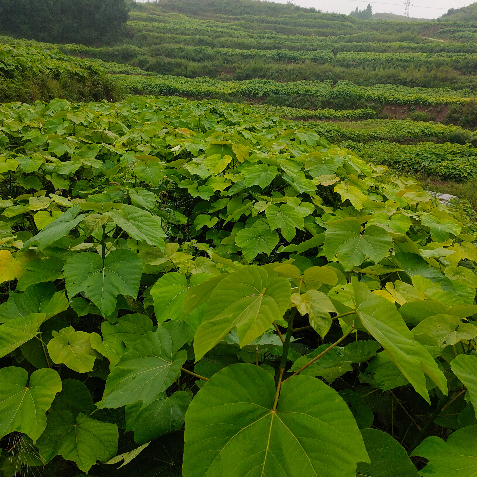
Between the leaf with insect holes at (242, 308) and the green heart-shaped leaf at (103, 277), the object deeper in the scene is the green heart-shaped leaf.
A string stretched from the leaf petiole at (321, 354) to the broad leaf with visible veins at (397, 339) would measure 15 cm.
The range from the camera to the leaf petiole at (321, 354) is 71 cm.
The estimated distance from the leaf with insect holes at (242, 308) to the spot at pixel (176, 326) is 25 cm.
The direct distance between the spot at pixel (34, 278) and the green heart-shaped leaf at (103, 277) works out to 19 cm.
